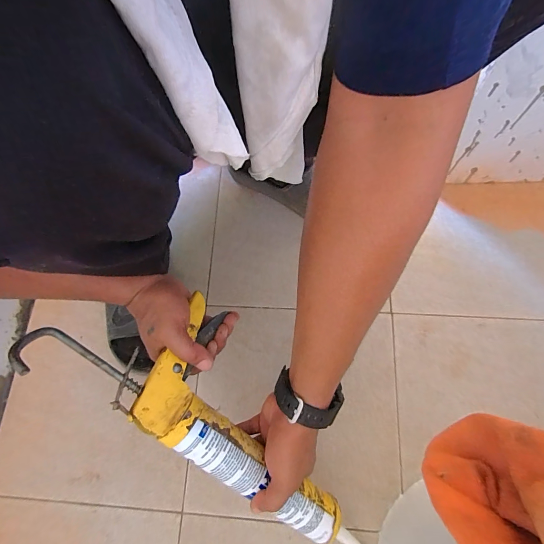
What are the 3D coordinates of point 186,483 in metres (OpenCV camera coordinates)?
(-0.124, 0.304, 0.424)

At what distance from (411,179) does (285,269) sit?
1.094 ft

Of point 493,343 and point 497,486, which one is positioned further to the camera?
point 493,343

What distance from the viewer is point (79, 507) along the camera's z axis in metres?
0.414

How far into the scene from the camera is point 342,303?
24.1cm

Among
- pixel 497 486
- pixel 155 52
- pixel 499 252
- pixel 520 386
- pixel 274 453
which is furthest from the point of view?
pixel 499 252

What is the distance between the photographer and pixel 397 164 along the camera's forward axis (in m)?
0.206

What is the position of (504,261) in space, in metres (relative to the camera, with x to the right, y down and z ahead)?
(0.375, -0.013, 0.528)

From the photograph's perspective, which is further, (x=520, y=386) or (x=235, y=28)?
(x=520, y=386)

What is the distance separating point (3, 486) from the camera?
0.431 metres

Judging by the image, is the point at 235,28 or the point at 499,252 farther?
the point at 499,252

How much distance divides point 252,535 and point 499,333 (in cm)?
46.0

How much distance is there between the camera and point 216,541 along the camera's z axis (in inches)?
15.56

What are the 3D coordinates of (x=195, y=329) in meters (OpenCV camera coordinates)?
(-0.084, 0.065, 0.336)

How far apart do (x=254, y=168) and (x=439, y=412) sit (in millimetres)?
417

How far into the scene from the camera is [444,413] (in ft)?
1.443

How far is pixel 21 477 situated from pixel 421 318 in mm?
654

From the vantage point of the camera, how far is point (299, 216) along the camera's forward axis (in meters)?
0.561

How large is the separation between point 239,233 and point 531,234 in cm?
48.8

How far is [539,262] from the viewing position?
0.527 m

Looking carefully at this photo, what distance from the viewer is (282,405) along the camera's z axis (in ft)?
0.966

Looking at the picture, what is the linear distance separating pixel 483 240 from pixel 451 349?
0.196 metres

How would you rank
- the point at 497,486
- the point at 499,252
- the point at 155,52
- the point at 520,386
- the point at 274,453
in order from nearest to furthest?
1. the point at 155,52
2. the point at 497,486
3. the point at 274,453
4. the point at 520,386
5. the point at 499,252
